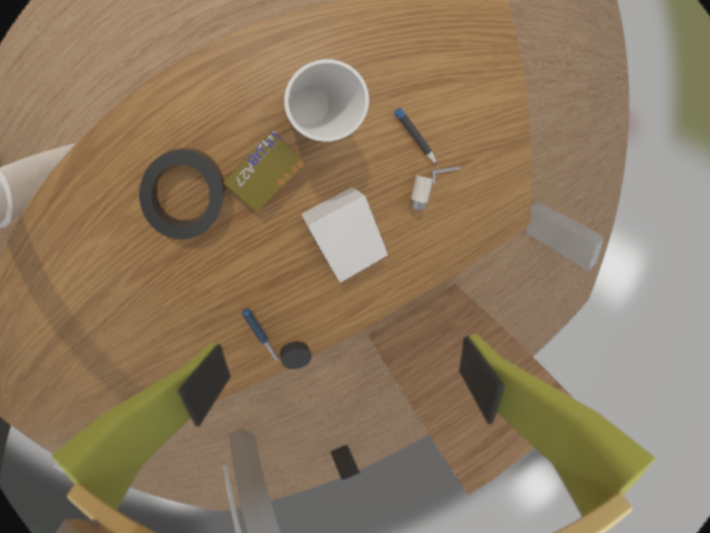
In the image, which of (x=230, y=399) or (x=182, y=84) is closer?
(x=182, y=84)

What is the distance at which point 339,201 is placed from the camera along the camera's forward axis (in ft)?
1.10

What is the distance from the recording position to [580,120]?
1496 millimetres

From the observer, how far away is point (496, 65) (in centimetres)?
31.8

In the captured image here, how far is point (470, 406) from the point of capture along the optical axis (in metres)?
1.15

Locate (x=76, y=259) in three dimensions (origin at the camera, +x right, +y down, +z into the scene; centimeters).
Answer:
(-41.1, -1.0, 23.6)

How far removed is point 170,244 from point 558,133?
7.954 feet

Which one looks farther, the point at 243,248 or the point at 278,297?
the point at 278,297

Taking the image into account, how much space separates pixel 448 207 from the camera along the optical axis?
1.429 feet

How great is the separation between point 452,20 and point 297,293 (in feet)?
1.65

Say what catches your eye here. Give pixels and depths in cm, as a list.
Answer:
- battery (421, 192): 37.3 cm
- cup (326, 100): 27.9 cm
- box (346, 233): 33.7 cm
- hex key (442, 170): 38.6 cm
- screwdriver (257, 330): 40.1 cm
- marker (414, 133): 33.2 cm

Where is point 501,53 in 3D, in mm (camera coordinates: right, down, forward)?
(253, -375, 307)

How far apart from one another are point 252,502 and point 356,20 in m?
2.45

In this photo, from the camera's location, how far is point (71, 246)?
0.23 m

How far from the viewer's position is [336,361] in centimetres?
177.3

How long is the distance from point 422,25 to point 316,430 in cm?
282.3

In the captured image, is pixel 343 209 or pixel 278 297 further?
pixel 278 297

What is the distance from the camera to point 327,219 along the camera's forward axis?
1.045ft
